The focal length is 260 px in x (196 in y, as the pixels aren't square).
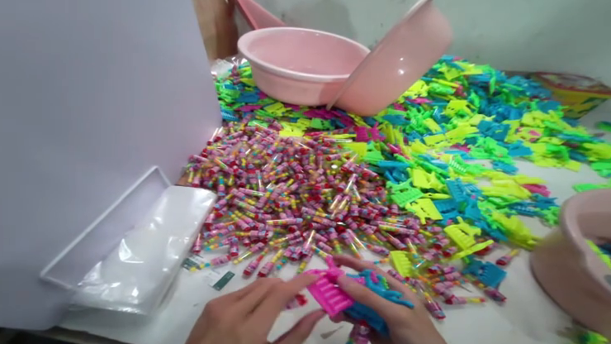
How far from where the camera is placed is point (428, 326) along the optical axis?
20.4 cm

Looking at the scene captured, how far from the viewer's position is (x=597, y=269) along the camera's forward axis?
297 mm

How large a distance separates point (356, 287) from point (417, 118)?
67.2cm

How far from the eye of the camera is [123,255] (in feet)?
1.052

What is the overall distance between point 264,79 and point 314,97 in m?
0.138

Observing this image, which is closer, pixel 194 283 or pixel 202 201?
pixel 194 283

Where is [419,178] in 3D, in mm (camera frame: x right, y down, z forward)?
(211, 19, 505)

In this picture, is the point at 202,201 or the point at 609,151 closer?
the point at 202,201

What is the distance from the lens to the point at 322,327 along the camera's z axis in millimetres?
296

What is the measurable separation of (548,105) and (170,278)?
3.727 feet

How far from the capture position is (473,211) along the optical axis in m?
0.466

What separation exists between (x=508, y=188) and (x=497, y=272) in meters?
0.282

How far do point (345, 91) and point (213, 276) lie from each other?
0.528m

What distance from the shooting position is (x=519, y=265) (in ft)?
1.388

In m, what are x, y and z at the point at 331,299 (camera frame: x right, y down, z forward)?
(0.024, 0.156, 0.221)

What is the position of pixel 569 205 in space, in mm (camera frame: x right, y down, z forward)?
(375, 66, 390)

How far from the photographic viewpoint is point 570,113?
96.0cm

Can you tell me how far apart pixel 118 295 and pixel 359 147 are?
0.490 m

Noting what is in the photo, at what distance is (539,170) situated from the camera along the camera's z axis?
69.3 centimetres

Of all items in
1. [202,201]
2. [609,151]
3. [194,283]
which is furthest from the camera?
[609,151]

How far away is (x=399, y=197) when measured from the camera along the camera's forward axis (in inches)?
18.54

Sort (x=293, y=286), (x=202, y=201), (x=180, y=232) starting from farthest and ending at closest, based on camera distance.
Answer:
(x=202, y=201) → (x=180, y=232) → (x=293, y=286)
